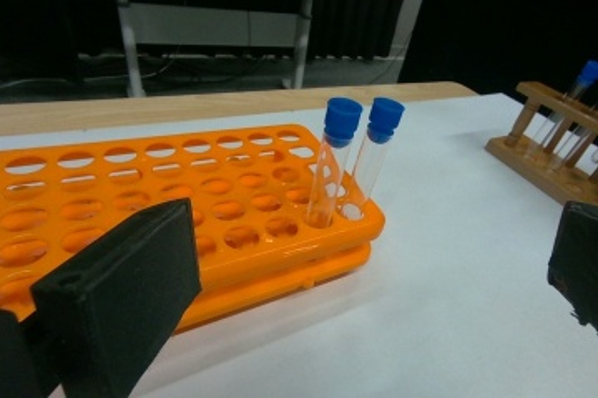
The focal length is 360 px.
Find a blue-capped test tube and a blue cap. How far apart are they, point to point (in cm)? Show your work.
Blue-capped test tube: pixel (343, 116), depth ≈ 15.9 cm
Blue cap: pixel (386, 111), depth ≈ 17.6 cm
Gap across the image ≈ 2.2 cm
Depth gap = 17.6 - 15.9 = 1.7 cm
Distance = √(gap across the image² + depth gap²) = √(2.2² + 1.7²) = 2.8 cm
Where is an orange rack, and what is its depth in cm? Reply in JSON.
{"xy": [65, 189], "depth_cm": 18.9}
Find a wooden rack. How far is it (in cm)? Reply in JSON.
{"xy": [567, 184], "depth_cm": 37.5}
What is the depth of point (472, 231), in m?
0.31
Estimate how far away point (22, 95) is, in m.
1.42
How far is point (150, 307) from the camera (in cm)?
6.6
